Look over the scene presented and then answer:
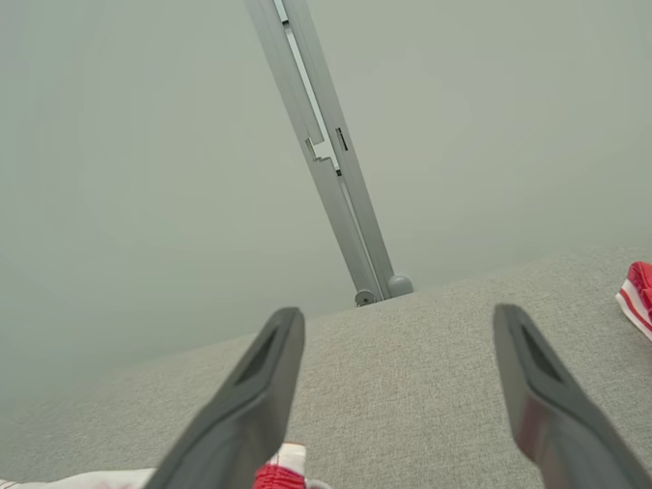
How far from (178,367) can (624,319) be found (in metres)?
0.409

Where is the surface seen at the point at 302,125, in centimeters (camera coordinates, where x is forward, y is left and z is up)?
(73.4, 3.3, 17.7)

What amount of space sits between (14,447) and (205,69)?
1.740 ft

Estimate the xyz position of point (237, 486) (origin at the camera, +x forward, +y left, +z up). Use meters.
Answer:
(0.071, 0.013, -0.037)

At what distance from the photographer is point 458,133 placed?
2.311 feet

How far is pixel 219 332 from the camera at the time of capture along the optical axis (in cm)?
87.8

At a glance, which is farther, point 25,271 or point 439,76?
point 25,271

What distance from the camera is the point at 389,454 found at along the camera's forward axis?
10.61 inches

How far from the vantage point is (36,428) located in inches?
18.59

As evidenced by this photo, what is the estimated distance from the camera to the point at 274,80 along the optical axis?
0.718 metres

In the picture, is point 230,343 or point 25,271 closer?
point 230,343

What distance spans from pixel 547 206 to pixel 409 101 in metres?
0.268

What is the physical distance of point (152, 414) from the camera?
0.413 meters

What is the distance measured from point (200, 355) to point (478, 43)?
54.3cm

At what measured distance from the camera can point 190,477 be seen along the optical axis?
0.067 meters

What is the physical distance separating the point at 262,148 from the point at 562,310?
21.00 inches

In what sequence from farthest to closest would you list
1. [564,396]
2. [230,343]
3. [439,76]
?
[439,76], [230,343], [564,396]

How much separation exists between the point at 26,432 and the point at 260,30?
562mm

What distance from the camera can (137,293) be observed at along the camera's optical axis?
0.875m

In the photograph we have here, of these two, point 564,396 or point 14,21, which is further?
point 14,21

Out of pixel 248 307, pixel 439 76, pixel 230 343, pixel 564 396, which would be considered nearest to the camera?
pixel 564 396

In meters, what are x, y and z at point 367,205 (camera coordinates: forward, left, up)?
(0.765, -0.067, 0.062)

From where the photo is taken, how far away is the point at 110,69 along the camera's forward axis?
0.745 metres
